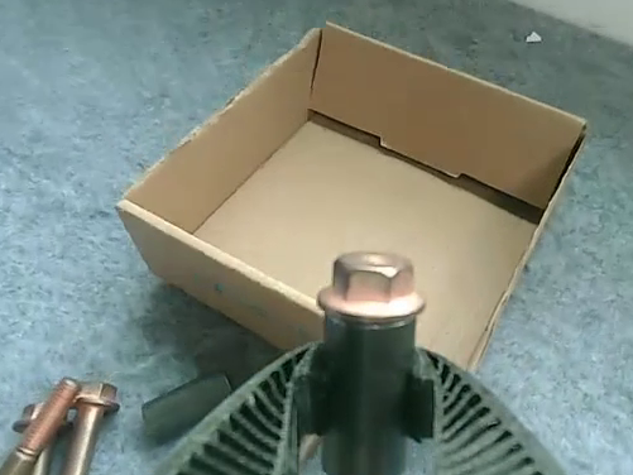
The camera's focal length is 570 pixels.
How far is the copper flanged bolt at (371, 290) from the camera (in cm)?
11.2
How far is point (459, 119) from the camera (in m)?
0.294
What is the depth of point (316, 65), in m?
0.320
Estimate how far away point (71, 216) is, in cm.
29.2
